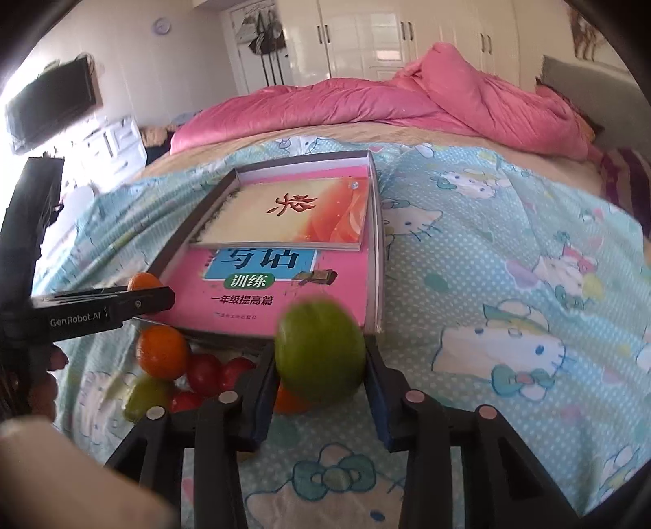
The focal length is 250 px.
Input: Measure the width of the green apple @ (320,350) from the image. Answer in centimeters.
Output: That'd be about 3.7 centimeters.
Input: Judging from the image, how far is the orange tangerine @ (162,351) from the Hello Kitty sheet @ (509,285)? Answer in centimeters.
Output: Approximately 26.9 centimeters.
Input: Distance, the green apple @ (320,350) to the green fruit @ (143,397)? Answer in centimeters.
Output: 13.4 centimeters or so.
